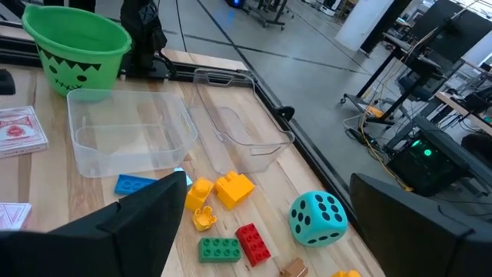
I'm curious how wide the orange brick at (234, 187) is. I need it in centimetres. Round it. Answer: 7cm
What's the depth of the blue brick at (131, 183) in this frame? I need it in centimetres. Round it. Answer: 42cm
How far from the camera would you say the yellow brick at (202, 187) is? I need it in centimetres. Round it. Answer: 43cm
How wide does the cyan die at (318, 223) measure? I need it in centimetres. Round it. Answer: 11cm
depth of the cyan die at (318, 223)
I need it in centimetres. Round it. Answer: 45cm
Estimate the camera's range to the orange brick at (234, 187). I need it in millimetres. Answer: 482mm
